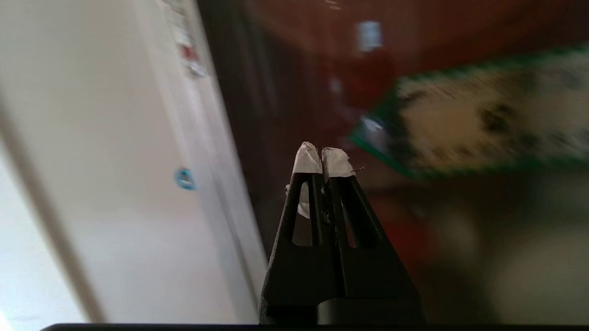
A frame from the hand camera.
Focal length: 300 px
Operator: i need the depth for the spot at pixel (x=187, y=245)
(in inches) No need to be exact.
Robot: Around 29 in.
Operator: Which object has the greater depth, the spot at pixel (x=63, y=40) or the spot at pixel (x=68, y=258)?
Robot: The spot at pixel (x=68, y=258).
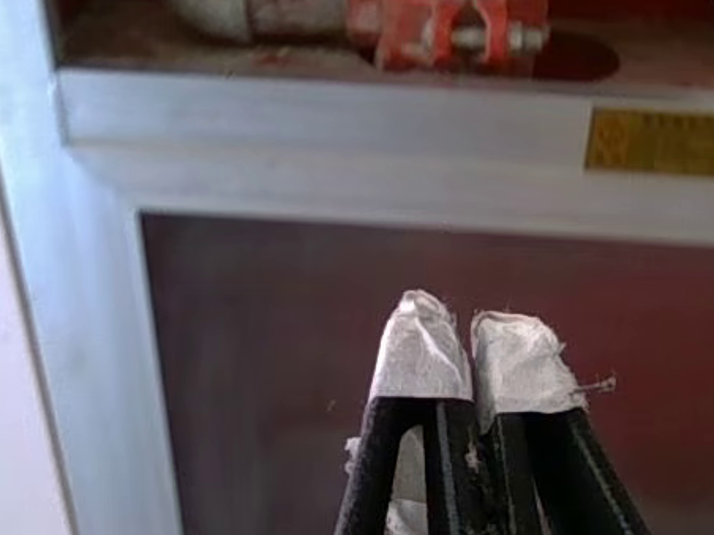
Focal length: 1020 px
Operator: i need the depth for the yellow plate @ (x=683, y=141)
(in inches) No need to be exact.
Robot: Around 20 in.
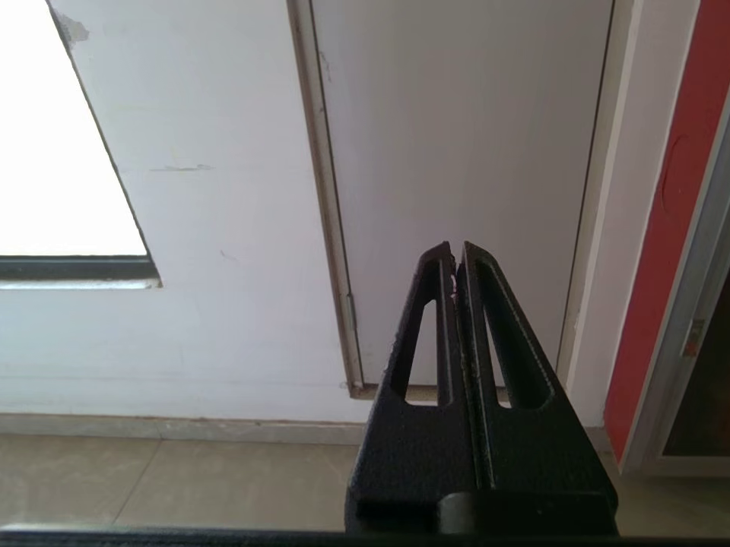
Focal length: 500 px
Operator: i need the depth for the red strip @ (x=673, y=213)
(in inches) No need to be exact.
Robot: Around 32 in.
